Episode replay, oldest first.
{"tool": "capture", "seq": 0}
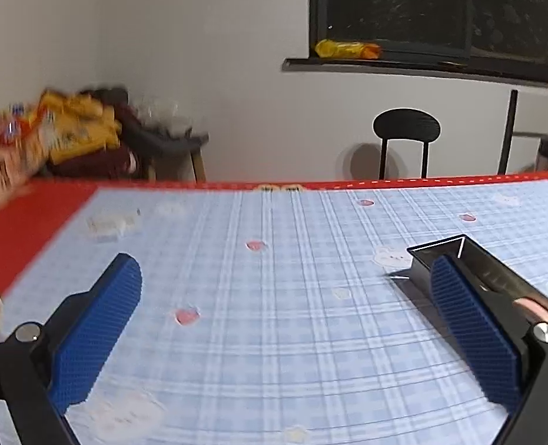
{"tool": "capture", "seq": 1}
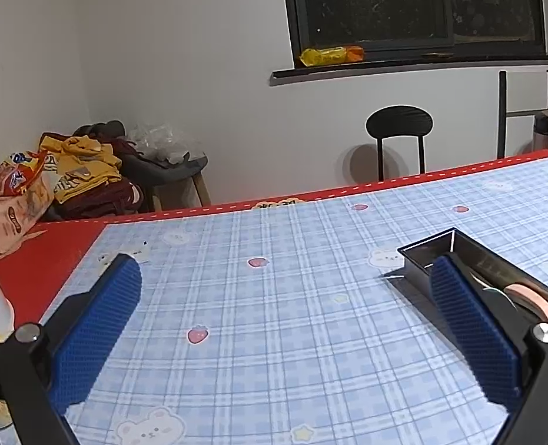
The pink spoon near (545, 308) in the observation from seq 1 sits 1 ft from the camera.
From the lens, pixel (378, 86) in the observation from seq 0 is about 4 ft away.
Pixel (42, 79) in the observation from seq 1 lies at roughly 3 ft from the camera.
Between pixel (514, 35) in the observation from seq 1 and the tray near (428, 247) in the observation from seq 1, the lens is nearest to the tray near (428, 247) in the observation from seq 1.
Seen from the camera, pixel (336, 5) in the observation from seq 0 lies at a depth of 4 ft.
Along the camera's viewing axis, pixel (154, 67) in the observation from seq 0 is 4 ft out.
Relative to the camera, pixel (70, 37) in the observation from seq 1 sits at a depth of 4 ft.
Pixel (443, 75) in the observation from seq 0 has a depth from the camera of 4 ft.
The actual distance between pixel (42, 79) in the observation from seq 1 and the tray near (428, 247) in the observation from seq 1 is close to 4 ft.
